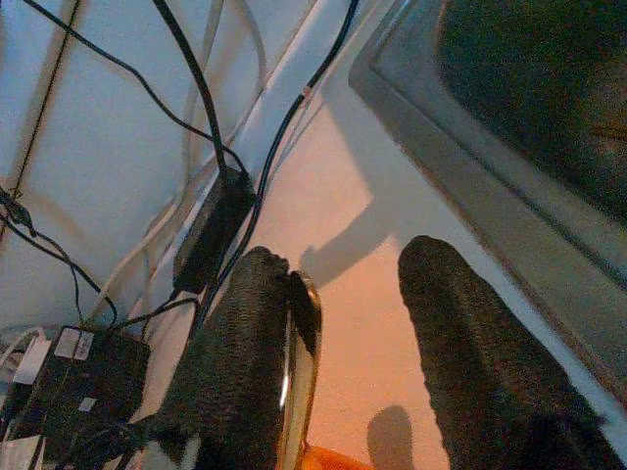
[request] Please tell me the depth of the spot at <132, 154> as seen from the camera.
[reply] 38.2cm from the camera.
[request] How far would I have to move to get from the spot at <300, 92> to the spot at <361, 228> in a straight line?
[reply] They're about 19.9cm apart.
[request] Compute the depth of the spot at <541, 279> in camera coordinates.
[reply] Depth: 13.0cm.
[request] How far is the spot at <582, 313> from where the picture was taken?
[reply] Roughly 11.5cm from the viewpoint.
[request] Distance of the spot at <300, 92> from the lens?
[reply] 37.3cm, roughly.
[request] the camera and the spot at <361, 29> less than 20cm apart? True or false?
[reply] False
